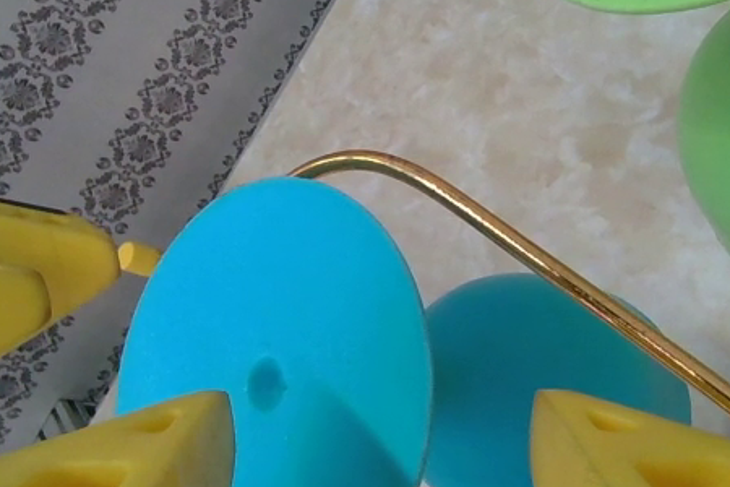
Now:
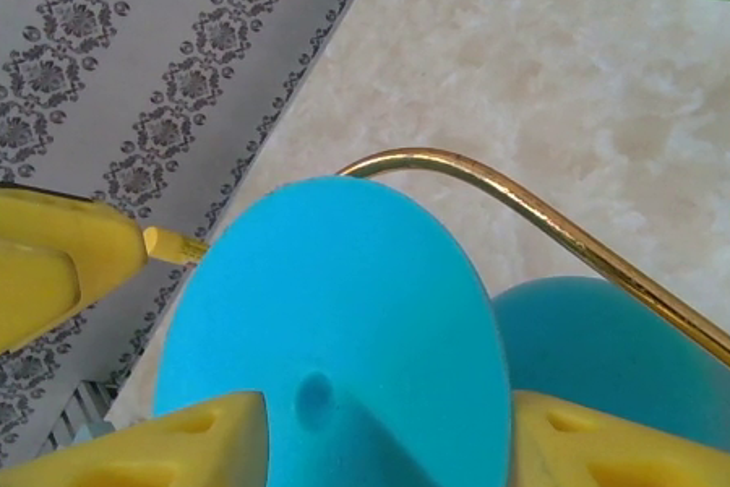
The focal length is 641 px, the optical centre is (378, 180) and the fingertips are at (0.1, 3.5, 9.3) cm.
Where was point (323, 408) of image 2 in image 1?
[274, 389]
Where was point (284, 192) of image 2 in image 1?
[237, 193]
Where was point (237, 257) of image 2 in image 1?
[193, 257]
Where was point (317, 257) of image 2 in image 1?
[263, 252]
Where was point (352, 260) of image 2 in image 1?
[294, 253]
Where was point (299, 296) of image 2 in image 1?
[247, 288]
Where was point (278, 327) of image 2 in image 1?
[228, 317]
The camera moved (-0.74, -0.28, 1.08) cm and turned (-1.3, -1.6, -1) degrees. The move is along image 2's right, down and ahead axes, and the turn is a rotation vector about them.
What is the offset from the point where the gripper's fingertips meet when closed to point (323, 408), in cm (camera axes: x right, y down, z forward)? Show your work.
In image 1: (274, 389)
Lens distortion: small
Without the rotation = (274, 389) rotated by (1.3, 1.6, 1) degrees = (290, 371)
Shift in y = 371 - 408 = -37 px
Pixels from centre = 371 - 180 = 191 px
Depth = (focal length * move down - pixels from centre * move ahead) / shift = (641 * (-0.28) - 191 * 1.08) / (-37) = (-179.48 - 206.28) / (-37) = -385.76 / (-37) = 10.4 cm
Right of the camera = (x - centre x) * depth / focal length = (323 - 378) * 10.4 / 641 = -0.9 cm
Down from the camera = (y - centre y) * depth / focal length = (408 - 180) * 10.4 / 641 = 3.7 cm
From the fingertips = (right, down, depth) - fingertips = (-0.9, 3.7, 10.4) - (0.1, 3.5, 9.3) = (-1.0, 0.2, 1.1) cm
Is that point where the fingertips would close? maybe
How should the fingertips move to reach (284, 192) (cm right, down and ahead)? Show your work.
In image 1: (237, 193)
Lens distortion: small
Without the rotation = (237, 193) rotated by (1.3, 1.6, 1) degrees = (256, 176)
Shift in x = 256 - 284 = -28 px
Pixels from centre = 256 - 378 = -122 px
Depth = (focal length * move right - pixels from centre * move ahead) / shift = (641 * (-0.74) - (-122) * 1.08) / (-28) = (-474.34 - (-131.76)) / (-28) = -342.58 / (-28) = 12.2 cm
Right of the camera = (x - centre x) * depth / focal length = (284 - 378) * 12.2 / 641 = -1.8 cm
Down from the camera = (y - centre y) * depth / focal length = (192 - 180) * 12.2 / 641 = 0.2 cm
From the fingertips = (right, down, depth) - fingertips = (-1.8, 0.2, 12.2) - (0.1, 3.5, 9.3) = (-1.9, -3.3, 2.9) cm
Is that point where the fingertips would close? no
